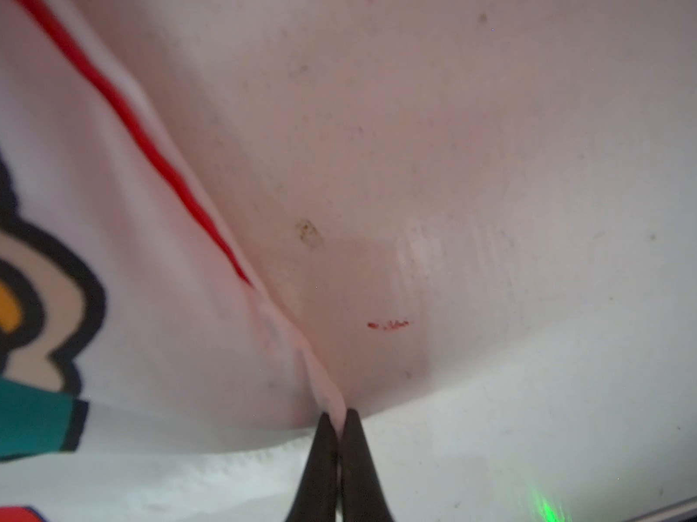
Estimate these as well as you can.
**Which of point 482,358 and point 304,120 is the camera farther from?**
point 482,358

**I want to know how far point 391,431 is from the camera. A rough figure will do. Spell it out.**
ten centimetres

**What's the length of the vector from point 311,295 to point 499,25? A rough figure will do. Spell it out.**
seven centimetres

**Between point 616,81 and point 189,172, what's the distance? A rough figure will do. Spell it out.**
ten centimetres

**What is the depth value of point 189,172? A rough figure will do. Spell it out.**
seven centimetres

